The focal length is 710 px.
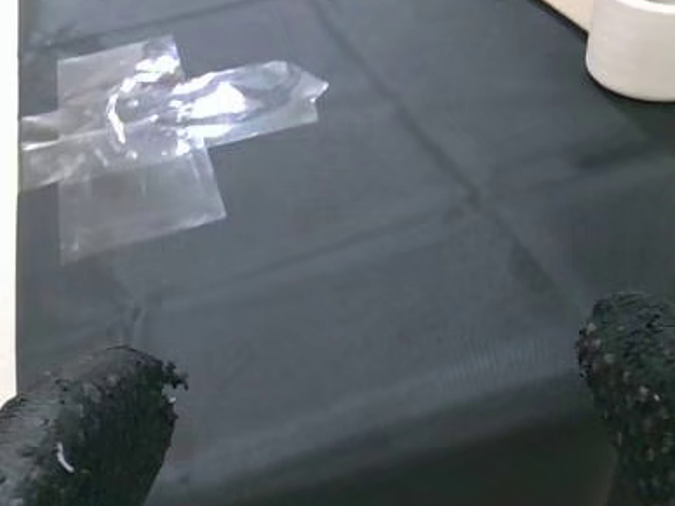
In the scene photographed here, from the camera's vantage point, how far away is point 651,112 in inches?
10.39

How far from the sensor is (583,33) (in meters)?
0.314

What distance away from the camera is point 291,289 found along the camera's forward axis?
0.709 ft

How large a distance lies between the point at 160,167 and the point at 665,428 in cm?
22.3

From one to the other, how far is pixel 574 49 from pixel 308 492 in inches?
8.89

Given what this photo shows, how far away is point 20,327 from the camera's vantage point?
21.5 centimetres

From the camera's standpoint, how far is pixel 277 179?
0.258 m

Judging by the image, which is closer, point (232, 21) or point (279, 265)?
point (279, 265)

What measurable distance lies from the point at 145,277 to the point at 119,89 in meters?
0.124

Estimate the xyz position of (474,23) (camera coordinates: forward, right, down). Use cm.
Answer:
(33.2, 6.2, -10.4)

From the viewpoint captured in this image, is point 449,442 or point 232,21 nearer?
point 449,442

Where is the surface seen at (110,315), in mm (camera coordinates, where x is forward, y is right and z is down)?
(215, -69, 19)

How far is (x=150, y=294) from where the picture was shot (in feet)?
0.721

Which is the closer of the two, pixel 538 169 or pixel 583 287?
pixel 583 287

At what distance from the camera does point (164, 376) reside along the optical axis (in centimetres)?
9.7

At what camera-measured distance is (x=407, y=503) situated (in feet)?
0.582

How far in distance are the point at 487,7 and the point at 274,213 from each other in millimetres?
169

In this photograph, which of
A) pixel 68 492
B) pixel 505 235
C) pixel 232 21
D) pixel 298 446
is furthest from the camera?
pixel 232 21

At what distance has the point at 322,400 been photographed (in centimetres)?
18.5

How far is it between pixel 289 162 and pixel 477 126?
7.2 cm

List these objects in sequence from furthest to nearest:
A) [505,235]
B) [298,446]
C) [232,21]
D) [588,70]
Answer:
[232,21], [588,70], [505,235], [298,446]

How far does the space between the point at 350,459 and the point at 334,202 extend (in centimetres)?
10.0

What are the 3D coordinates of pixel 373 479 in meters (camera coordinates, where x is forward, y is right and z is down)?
(0.171, 0.009, 0.056)
